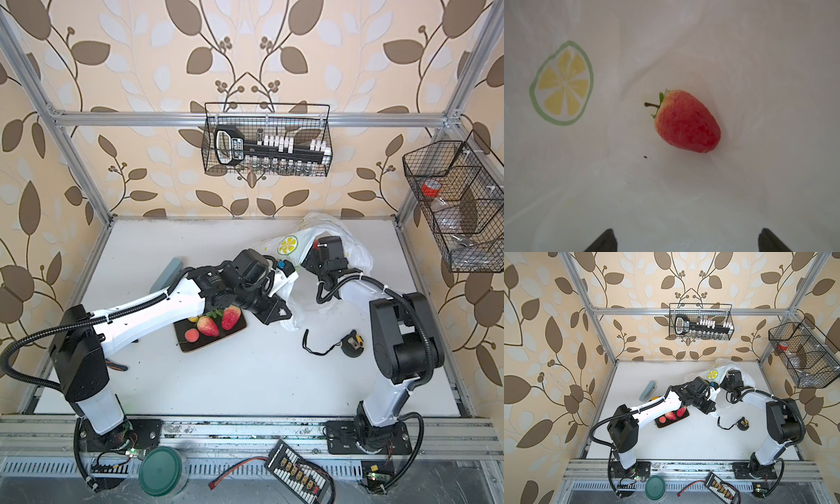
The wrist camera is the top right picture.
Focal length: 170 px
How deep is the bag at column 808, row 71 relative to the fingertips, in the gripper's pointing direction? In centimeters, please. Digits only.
13.3
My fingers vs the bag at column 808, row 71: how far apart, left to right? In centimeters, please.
right: 13.3
